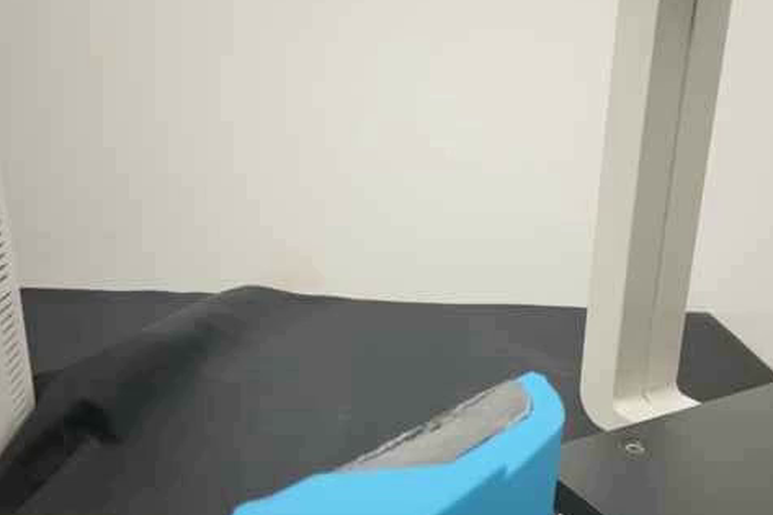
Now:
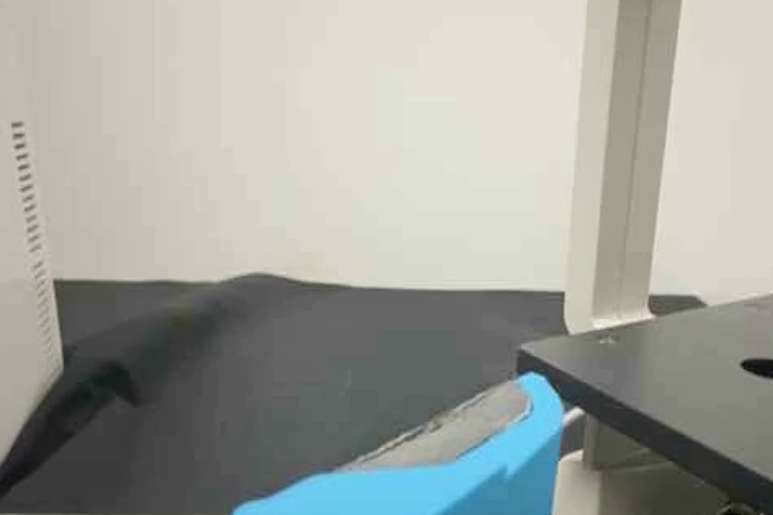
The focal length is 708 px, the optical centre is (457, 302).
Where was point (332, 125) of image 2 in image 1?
[331, 132]
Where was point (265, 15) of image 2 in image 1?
[261, 16]
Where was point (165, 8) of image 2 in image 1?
[157, 8]
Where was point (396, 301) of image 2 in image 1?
[396, 318]
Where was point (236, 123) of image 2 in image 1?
[230, 129]
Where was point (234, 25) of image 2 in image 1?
[229, 26]
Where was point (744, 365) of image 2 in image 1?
out of view
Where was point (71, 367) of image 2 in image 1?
[43, 402]
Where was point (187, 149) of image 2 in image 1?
[179, 155]
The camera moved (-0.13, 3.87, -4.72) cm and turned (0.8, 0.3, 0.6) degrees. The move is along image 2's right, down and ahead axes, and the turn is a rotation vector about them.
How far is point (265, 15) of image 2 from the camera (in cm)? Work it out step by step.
Same point in image 1: (261, 16)
Lens distortion: small
Corrected for the turn = (261, 16) rotated by (-0.8, -0.3, -0.6) degrees = (255, 29)
Shift in y = 29 - 15 = 14 px
Pixels from centre = 29 - 302 = -273 px
Depth = (focal length · move down - pixels from centre · move ahead) / shift = (708 · 3.87 - (-273) · (-4.72)) / 14 = (2739.96 - 1288.56) / 14 = 1451.4 / 14 = 103.7 cm
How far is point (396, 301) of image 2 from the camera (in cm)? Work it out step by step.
Same point in image 1: (396, 318)
Lens distortion: small
Corrected for the turn = (396, 318) rotated by (-0.8, -0.3, -0.6) degrees = (392, 329)
Shift in y = 329 - 301 = 28 px
Pixels from centre = 329 - 302 = 27 px
Depth = (focal length · move down - pixels from centre · move ahead) / shift = (708 · 3.87 - 27 · (-4.72)) / 28 = (2739.96 - (-127.44)) / 28 = 2867.4 / 28 = 102.4 cm
